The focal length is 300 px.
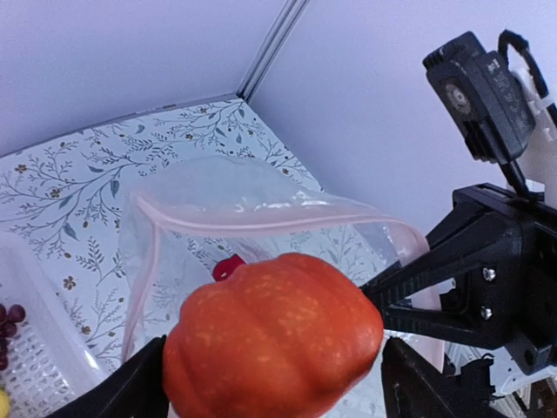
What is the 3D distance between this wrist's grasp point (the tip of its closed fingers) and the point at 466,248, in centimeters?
8.4

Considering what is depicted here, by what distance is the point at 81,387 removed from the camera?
231mm

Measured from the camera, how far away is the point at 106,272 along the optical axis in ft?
1.053

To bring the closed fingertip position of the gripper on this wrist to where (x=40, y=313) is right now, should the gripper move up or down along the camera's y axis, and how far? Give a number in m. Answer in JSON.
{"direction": "down", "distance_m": 0.072}

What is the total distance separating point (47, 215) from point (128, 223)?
0.384ft

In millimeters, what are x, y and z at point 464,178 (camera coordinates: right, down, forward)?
(350, -50, 474)

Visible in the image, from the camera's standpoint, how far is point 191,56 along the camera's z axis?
0.490 metres

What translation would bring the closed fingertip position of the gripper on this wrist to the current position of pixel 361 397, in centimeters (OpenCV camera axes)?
(13.3, 24.6, 28.8)

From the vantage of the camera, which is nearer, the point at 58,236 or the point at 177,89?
the point at 58,236

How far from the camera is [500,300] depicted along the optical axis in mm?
97

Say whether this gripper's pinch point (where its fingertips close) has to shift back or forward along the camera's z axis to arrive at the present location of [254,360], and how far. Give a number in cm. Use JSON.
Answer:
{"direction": "back", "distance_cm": 2.4}

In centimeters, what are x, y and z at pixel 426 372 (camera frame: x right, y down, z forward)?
(4.2, 4.6, 6.6)

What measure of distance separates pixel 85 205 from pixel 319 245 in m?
0.387

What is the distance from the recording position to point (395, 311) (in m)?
0.119

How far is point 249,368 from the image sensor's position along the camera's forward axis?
0.224 ft

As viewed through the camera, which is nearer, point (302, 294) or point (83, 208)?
point (302, 294)

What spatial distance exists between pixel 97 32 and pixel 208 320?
1.387 feet

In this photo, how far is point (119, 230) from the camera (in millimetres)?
360

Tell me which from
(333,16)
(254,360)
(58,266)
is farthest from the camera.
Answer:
(333,16)

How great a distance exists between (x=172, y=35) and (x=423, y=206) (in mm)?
561

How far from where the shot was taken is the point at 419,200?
0.547m

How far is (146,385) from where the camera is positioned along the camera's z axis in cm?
7.2

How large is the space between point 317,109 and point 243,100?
0.583ft

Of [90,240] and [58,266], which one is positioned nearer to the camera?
[58,266]

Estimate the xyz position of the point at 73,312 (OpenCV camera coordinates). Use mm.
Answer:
(-234, 123, 273)

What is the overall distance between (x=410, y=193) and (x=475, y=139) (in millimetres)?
488

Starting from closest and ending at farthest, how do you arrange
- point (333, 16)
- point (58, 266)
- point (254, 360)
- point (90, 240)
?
point (254, 360), point (58, 266), point (90, 240), point (333, 16)
